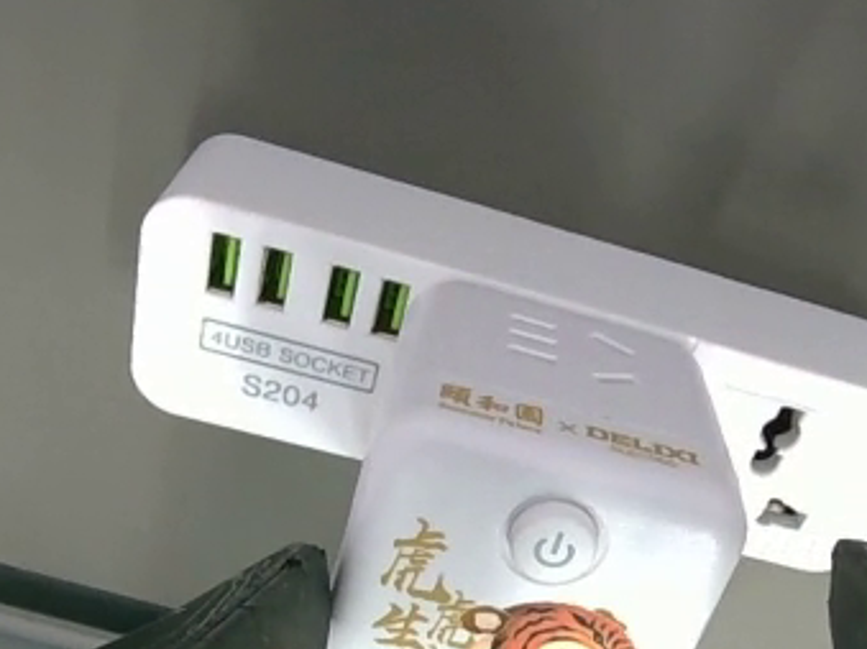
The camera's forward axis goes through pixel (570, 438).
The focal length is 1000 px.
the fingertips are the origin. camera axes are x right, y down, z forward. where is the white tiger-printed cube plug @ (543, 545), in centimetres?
(-0.5, -0.4, -0.3)
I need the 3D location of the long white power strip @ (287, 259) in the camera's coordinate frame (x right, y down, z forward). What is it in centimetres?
(-5.4, -3.4, 18.9)
